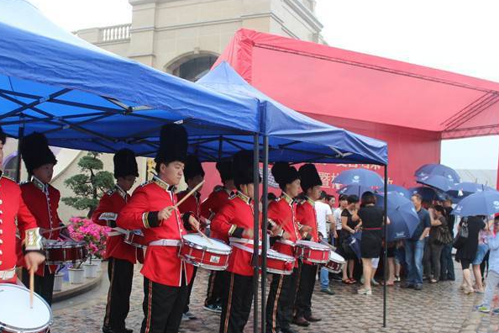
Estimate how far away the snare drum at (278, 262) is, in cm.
505.1
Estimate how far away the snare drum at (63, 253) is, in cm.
457.4
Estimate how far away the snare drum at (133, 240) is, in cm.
531.2
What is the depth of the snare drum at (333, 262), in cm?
614.3
